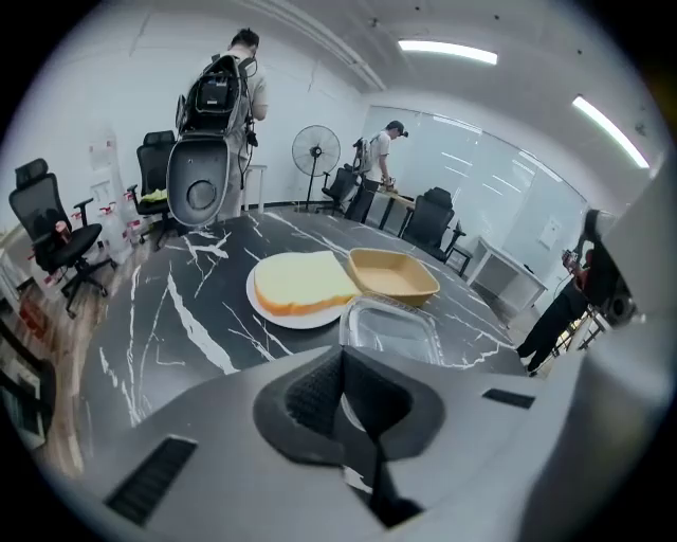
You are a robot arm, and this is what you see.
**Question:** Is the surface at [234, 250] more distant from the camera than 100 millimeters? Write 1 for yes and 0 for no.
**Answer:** 1

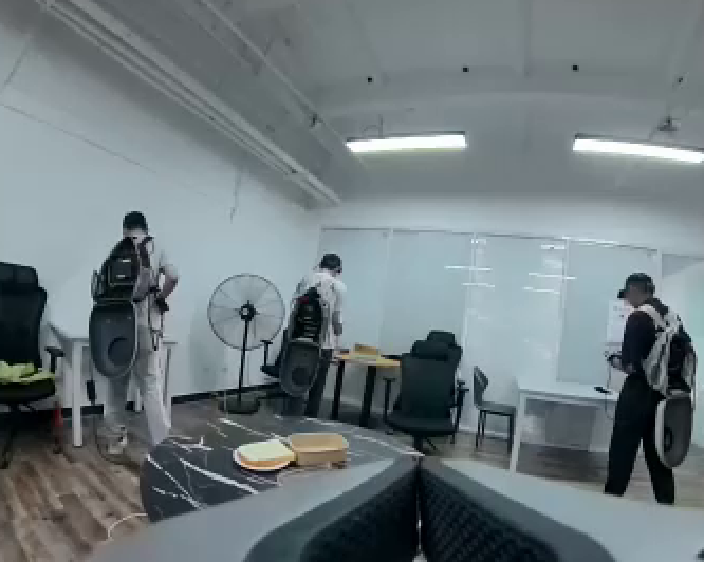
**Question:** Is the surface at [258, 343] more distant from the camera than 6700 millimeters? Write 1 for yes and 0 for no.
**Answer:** 0

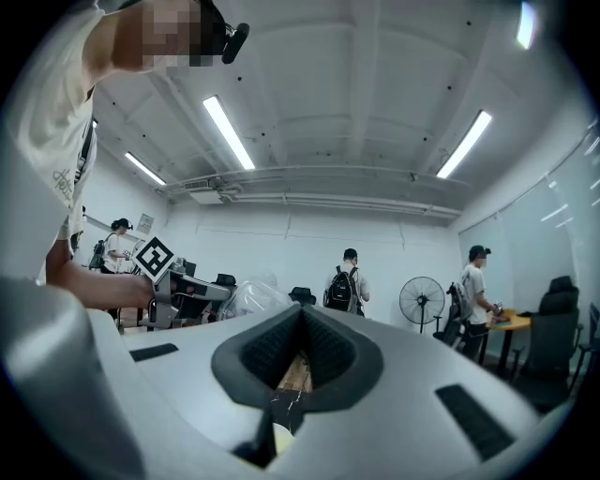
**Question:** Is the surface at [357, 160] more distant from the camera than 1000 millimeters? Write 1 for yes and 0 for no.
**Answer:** 1

